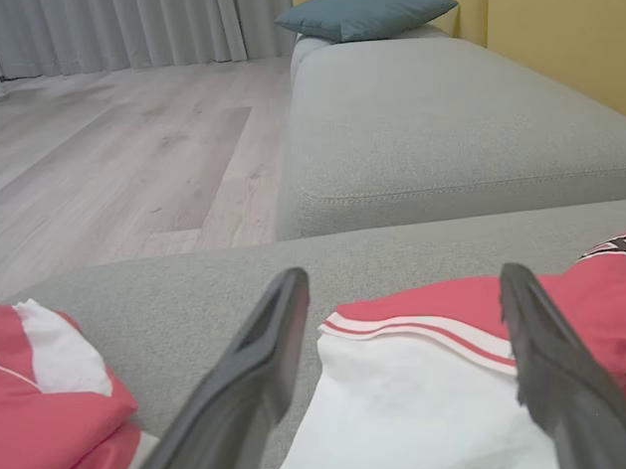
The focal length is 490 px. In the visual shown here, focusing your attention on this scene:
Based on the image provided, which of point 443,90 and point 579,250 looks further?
point 443,90

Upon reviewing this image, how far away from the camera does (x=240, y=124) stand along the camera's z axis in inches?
84.00

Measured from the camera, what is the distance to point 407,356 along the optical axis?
0.775 ft

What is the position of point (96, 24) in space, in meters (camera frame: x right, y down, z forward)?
(-1.445, -1.424, 3.549)

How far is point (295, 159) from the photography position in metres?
0.709

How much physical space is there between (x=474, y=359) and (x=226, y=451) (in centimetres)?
17.4

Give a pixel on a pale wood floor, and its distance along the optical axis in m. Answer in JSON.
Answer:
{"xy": [62, 147], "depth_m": 2.106}

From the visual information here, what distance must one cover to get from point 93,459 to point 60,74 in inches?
159.39

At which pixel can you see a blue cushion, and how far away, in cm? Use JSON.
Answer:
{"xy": [367, 11], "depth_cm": 157.3}

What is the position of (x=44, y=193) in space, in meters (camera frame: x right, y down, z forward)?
(-0.825, -0.128, 1.663)

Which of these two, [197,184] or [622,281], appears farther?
[197,184]

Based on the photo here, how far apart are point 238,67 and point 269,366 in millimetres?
3487

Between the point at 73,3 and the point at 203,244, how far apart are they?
10.018 ft

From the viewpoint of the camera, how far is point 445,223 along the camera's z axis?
42.3cm

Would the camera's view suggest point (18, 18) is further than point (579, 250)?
Yes

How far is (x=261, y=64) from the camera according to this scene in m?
3.415

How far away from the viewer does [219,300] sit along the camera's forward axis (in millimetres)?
361

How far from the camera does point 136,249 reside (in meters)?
1.246

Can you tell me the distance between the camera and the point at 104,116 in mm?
2499
